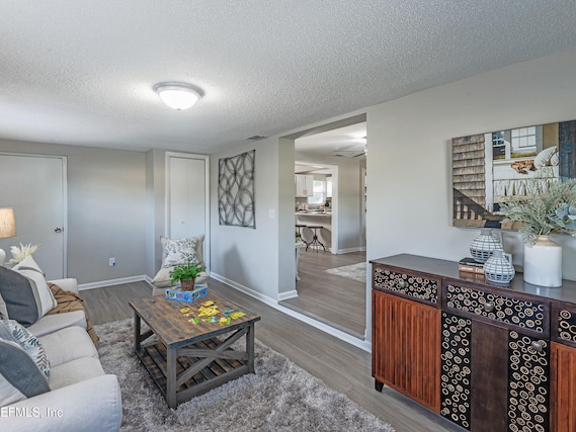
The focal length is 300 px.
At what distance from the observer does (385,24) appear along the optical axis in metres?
1.52

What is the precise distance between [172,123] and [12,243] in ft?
9.87

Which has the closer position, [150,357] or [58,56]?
[58,56]

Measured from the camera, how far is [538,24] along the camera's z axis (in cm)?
155

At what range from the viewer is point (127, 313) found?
3.54 metres

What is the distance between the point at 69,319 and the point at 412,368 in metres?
2.46

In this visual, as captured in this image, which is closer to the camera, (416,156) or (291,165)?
(416,156)

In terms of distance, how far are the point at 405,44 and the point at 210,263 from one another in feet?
15.0

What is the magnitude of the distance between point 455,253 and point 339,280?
2854 millimetres

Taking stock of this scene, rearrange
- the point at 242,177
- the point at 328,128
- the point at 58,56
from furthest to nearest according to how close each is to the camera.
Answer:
the point at 242,177, the point at 328,128, the point at 58,56

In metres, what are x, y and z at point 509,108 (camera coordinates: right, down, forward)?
(1.44, -0.70, 2.01)

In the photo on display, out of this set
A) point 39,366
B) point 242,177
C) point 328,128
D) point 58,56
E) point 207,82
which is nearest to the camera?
point 39,366

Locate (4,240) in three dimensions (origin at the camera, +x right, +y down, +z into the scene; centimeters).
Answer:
(-390, 33, 389)

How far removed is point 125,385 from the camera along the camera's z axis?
211cm

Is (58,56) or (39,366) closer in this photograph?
(39,366)

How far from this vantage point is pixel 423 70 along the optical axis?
2.04m

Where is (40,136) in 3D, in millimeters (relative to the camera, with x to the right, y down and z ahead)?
(-3248, -1051, 3744)

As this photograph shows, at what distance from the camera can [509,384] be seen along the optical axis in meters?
1.58

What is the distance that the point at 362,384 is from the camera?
2253 millimetres

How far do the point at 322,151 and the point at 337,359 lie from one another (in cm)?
456

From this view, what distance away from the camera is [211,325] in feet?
7.03

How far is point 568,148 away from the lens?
177 centimetres

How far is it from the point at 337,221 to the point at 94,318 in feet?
17.8
